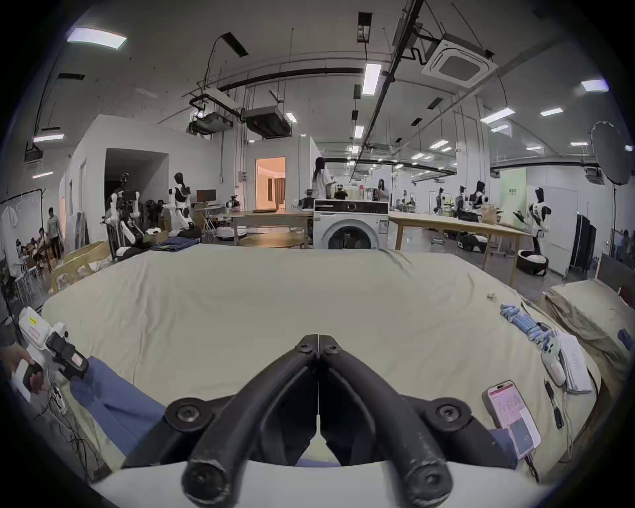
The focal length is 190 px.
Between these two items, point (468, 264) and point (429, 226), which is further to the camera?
point (429, 226)

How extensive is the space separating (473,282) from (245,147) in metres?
7.142

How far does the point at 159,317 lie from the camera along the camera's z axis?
14.12 inches

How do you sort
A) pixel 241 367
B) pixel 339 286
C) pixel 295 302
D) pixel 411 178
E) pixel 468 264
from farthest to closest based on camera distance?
pixel 411 178
pixel 468 264
pixel 339 286
pixel 295 302
pixel 241 367

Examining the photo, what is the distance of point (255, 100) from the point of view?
505.6 cm

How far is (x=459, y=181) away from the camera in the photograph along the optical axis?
4.794 metres

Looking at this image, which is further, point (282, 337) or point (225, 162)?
point (225, 162)

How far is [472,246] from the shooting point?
299.7 centimetres

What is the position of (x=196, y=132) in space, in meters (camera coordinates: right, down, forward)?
(-3.879, -3.896, 4.372)

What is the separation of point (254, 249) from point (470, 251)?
413.6 centimetres

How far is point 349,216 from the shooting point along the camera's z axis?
1376 mm

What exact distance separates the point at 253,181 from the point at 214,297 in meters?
6.509

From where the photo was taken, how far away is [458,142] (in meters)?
4.460

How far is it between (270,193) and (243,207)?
3.916 ft

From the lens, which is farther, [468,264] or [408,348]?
[468,264]

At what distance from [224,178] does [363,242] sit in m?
5.749

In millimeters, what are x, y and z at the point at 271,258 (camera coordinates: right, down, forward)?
(-215, 22, 861)

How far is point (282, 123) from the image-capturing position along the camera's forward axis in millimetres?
4902

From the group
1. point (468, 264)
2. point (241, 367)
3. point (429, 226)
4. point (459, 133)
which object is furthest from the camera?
point (459, 133)

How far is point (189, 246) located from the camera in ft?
3.401

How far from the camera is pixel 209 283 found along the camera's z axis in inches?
22.37

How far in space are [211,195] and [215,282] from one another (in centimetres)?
551.7

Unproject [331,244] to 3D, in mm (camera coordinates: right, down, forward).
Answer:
(114, -76, 1501)
